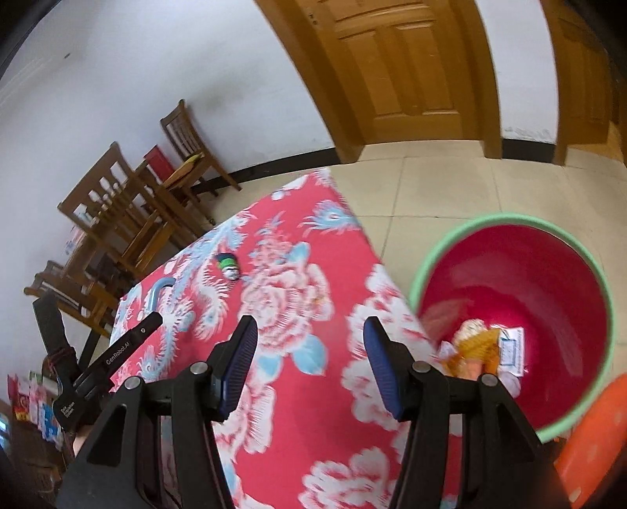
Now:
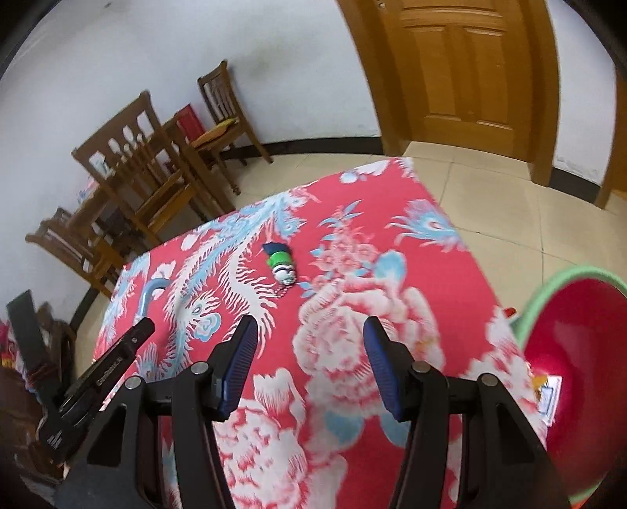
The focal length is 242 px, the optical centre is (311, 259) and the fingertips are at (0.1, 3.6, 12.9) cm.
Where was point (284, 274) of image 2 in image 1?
[230, 273]
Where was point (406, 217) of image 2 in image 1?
[314, 216]
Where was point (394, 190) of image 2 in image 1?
[308, 197]
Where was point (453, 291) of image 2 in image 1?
[342, 260]
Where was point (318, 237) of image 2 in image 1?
[253, 244]
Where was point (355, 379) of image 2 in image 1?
[275, 330]
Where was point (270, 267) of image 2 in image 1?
[221, 270]
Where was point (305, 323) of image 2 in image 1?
[245, 302]
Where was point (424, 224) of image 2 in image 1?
[326, 217]
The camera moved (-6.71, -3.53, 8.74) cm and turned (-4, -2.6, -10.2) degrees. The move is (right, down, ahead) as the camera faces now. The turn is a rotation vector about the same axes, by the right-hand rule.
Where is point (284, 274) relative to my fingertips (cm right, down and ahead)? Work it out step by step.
In image 1: (230, 273)
Lens distortion: too large to triangulate
Estimated depth ≈ 21.8 cm
Right of the camera = (x − centre x) × depth / focal length = (284 − 311) × 21.8 / 242 = -2.4 cm
Down from the camera = (y − centre y) × depth / focal length = (274 − 259) × 21.8 / 242 = 1.4 cm
Offset = (right, down, depth) − fingertips = (-2.4, 1.4, 21.8) − (0.1, 3.6, 12.9) = (-2.5, -2.2, 8.9) cm
Between the fingers? no
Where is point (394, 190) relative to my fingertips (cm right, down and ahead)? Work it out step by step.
In image 1: (308, 197)
Lens distortion: too large to triangulate
Estimated depth ≈ 26.3 cm
Right of the camera ≈ 9.7 cm
Down from the camera ≈ -8.1 cm
Offset = (right, down, depth) − fingertips = (9.7, -8.1, 26.3) − (0.1, 3.6, 12.9) = (9.6, -11.7, 13.4) cm
Between the fingers? no
